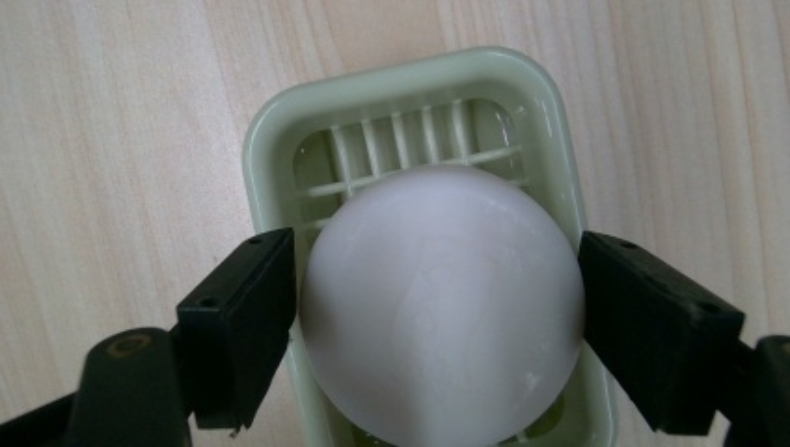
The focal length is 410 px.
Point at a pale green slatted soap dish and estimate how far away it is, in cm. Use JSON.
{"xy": [407, 108], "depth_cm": 10.8}
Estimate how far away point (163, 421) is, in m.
0.048
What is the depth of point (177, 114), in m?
0.133
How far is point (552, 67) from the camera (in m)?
0.131
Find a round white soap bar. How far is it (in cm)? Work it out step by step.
Location: (442, 310)
Edges: (300, 306), (582, 306)
Apparent size = 582 - 300 = 282 px
True size ≈ 5.4 cm
Distance = focal length × true size / apparent size = 410 × 5.4 / 282 = 7.9 cm
